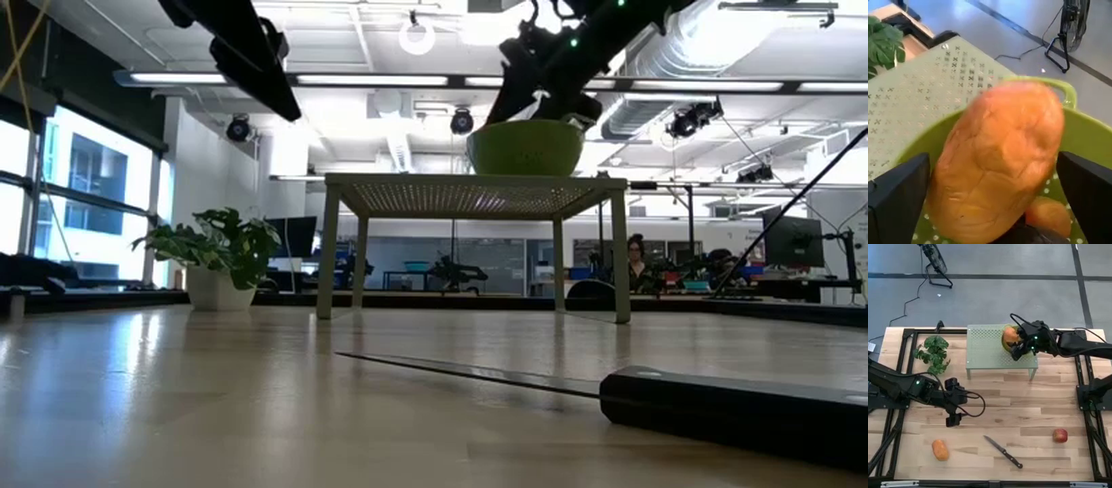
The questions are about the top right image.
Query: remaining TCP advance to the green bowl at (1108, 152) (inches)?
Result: Approx. 1.0 inches.
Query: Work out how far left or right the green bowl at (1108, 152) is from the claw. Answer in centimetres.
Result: 7.1 centimetres to the right.
